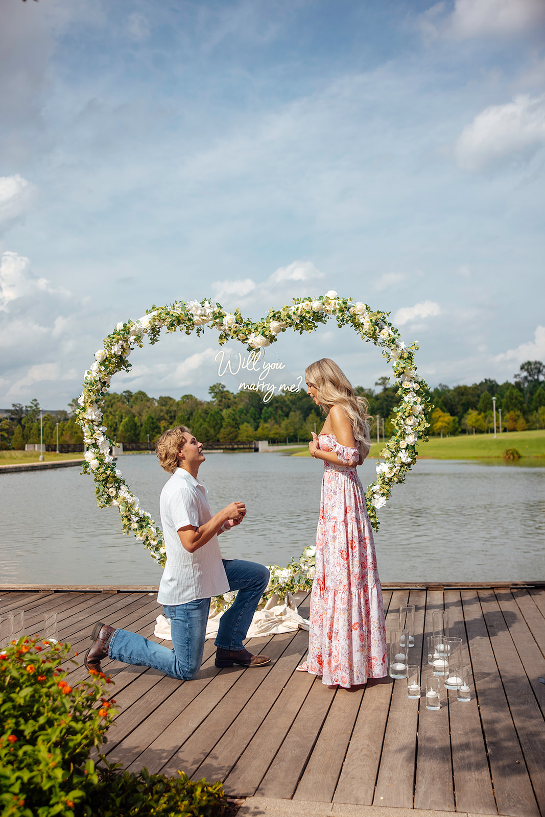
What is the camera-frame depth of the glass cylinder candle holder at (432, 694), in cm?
345.7
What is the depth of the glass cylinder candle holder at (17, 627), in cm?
355.1
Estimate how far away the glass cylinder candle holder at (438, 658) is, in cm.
387.5
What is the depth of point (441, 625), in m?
4.961
